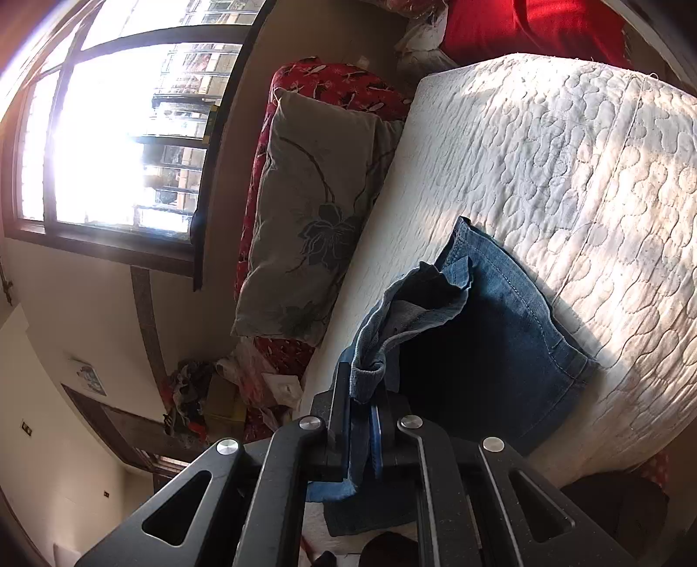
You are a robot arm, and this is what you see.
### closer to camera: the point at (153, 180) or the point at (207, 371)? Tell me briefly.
the point at (153, 180)

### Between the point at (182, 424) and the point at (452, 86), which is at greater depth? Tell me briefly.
The point at (182, 424) is further away.

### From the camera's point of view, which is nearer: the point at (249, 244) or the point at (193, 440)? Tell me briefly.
Looks like the point at (249, 244).

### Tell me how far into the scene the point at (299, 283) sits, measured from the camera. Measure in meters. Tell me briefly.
I'd say 0.630 m.

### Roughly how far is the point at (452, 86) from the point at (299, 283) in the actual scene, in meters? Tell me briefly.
~0.522 m

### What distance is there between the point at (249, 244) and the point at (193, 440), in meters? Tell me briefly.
1.342 m

